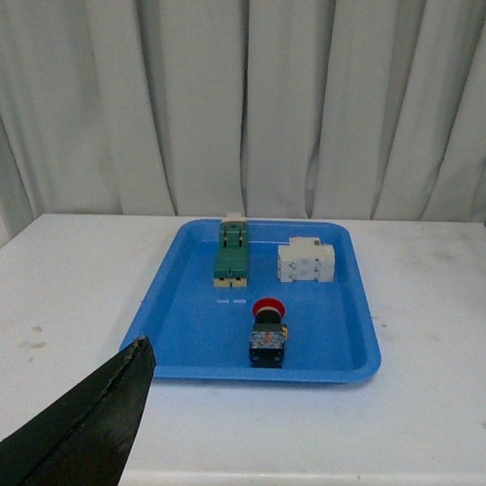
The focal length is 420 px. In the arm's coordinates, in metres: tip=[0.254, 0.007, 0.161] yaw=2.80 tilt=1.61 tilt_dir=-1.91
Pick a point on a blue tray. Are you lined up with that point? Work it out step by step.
Blue tray: at (198, 323)
Spot straight below the gripper: below the image
Offset right in the image ≈ -0.099 m
Offset up in the image ≈ 0.326 m
Image right, in the arm's axes = (cos(yaw), sin(yaw)) = (cos(2.80), sin(2.80)) = (-0.942, 0.335)
Image up, in the arm's axes = (-sin(yaw), cos(yaw)) = (-0.335, -0.942)
Move = offset right × image right + offset up × image up = -0.099 × (-0.942, 0.335) + 0.326 × (-0.335, -0.942) = (-0.016, -0.340) m
Goal = tip + move = (0.254, 0.007) + (-0.016, -0.340) = (0.238, -0.333) m
Length of the move = √((-0.016)² + (-0.340)²) = 0.340 m
Lined up (within 0.02 m)? 0.340 ≥ 0.02, so no
